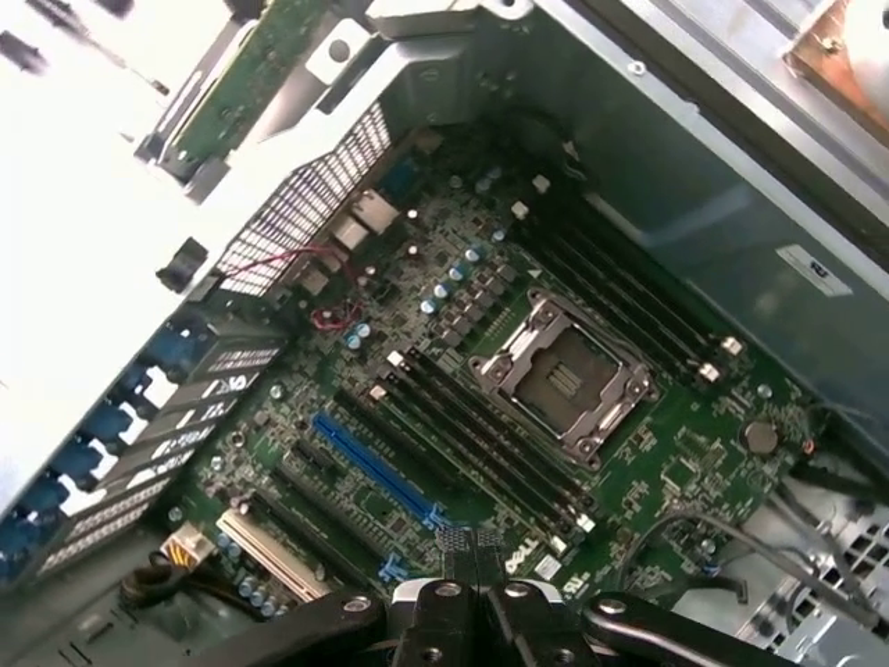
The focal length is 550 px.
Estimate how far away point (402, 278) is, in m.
0.341
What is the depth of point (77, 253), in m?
0.358
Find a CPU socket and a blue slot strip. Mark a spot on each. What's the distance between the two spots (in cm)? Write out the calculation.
CPU socket: at (563, 368), depth ≈ 33.7 cm
Blue slot strip: at (325, 424), depth ≈ 33.1 cm
Gap across the image ≈ 14.8 cm
Depth gap = 33.7 − 33.1 = 0.6 cm
Total distance = √(gap across the image² + depth gap²) = √(14.8² + 0.6²) = 14.8 cm
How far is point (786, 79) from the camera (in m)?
0.355
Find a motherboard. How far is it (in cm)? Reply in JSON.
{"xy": [495, 368], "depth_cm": 33.1}
